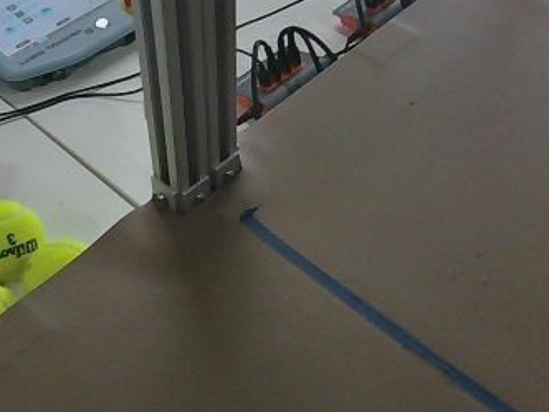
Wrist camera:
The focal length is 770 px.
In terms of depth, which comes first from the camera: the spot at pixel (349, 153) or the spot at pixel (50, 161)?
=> spot at pixel (349, 153)
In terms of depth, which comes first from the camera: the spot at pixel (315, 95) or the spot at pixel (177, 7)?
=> spot at pixel (177, 7)
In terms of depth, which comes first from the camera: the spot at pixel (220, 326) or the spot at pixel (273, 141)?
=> spot at pixel (220, 326)
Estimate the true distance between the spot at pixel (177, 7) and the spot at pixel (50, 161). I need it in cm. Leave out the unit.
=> 30.4
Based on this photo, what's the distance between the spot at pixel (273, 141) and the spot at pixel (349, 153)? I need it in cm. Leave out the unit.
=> 5.7
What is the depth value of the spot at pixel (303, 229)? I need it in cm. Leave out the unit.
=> 54.4
